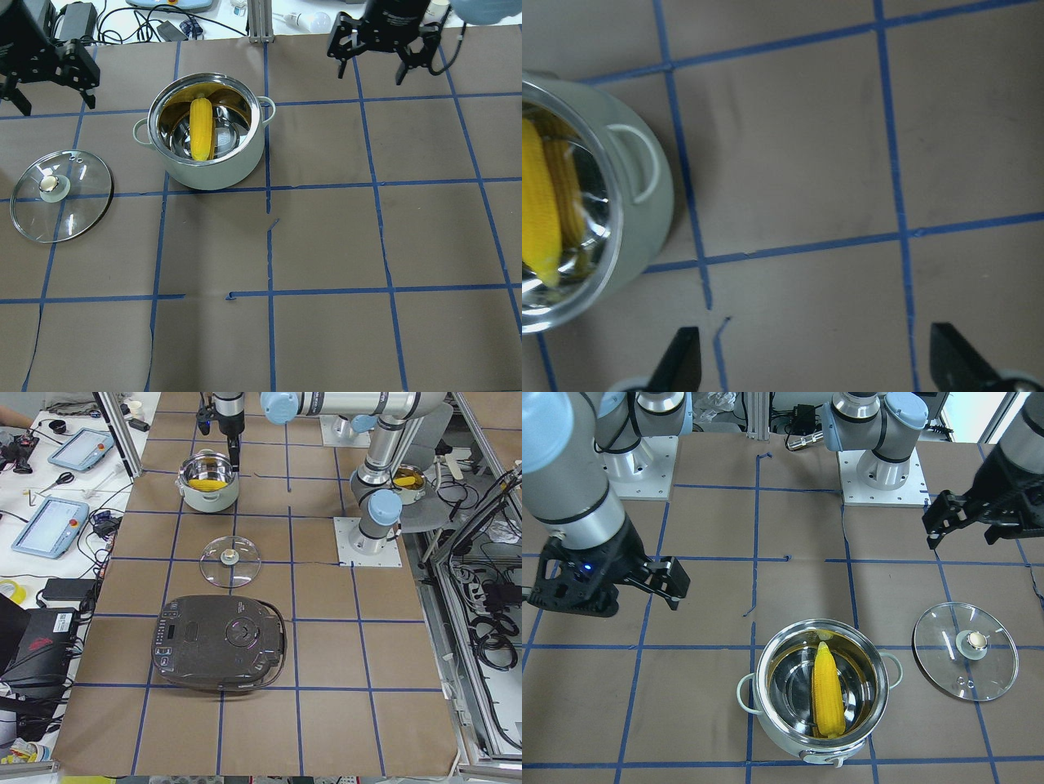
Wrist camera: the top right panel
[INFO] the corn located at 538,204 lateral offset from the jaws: 26.5 cm to the left
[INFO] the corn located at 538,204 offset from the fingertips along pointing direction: 22.5 cm
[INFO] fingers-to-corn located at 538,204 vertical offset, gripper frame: 2.7 cm up
